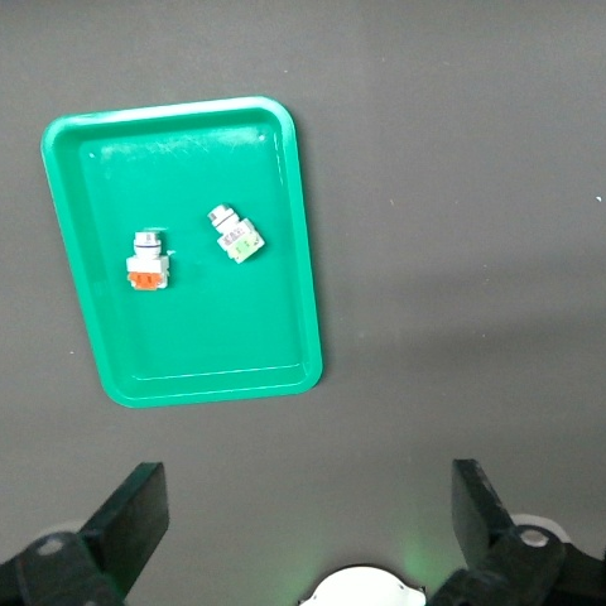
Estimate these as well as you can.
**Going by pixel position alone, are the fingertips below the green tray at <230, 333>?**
yes

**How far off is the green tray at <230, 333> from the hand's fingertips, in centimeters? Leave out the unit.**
44.5

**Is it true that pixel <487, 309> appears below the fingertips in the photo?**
no

